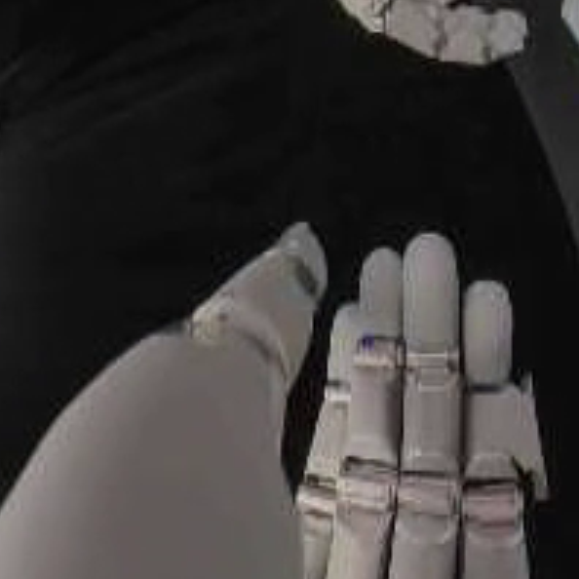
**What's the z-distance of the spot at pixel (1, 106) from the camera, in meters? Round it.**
It's 1.59 m away.

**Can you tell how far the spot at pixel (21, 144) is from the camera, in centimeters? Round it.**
It's about 140 cm away.

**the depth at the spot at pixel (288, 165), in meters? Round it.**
Roughly 0.90 m.

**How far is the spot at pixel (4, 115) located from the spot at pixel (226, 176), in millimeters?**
Looks like 1457 mm.

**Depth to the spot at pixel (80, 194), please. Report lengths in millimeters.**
1102 mm.

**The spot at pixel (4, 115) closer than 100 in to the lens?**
Yep.

